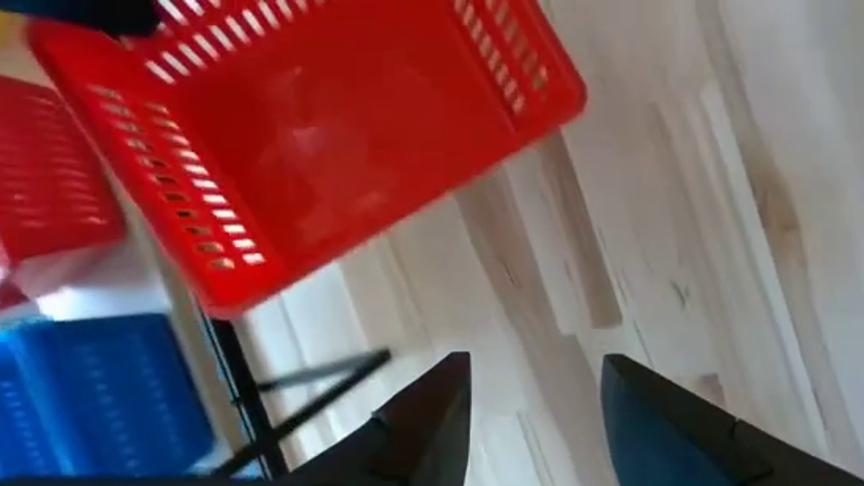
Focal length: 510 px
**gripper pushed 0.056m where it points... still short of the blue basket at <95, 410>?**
yes

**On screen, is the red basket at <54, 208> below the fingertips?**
no

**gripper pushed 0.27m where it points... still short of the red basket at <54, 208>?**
no

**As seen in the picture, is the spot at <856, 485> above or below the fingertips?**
below

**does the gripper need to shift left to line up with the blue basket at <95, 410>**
yes

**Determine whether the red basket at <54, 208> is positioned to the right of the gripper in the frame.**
no

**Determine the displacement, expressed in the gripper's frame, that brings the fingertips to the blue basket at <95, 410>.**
0.218m left; 0.092m down; 0.126m forward

